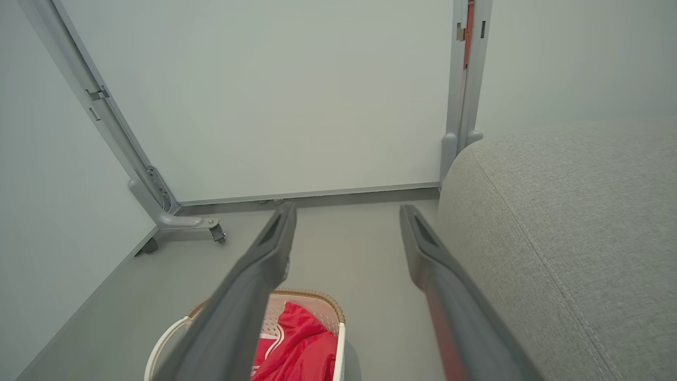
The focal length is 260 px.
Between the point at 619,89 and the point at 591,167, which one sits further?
the point at 619,89

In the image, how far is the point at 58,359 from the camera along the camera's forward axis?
58.5 centimetres

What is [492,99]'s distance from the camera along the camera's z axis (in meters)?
0.657

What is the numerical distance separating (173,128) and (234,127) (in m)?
0.196

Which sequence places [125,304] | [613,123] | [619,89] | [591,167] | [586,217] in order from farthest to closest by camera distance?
[125,304] → [619,89] → [613,123] → [591,167] → [586,217]

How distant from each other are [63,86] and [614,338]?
3.348 feet

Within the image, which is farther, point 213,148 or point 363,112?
point 213,148

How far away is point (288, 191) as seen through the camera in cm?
88.2

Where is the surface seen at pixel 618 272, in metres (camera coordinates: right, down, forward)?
(0.235, 0.070, 0.205)

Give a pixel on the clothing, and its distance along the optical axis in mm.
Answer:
[299,346], 432 mm

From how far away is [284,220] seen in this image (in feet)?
0.320

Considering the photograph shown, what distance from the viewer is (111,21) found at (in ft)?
2.070

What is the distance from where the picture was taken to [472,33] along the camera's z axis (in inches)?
23.18

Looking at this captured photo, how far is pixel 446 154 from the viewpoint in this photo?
73.9 cm

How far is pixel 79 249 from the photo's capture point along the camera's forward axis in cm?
61.2

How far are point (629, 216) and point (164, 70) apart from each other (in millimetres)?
947

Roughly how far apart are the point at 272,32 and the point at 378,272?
2.115 feet

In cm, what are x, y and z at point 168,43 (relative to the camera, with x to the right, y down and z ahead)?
(-43.4, -37.5, 65.2)
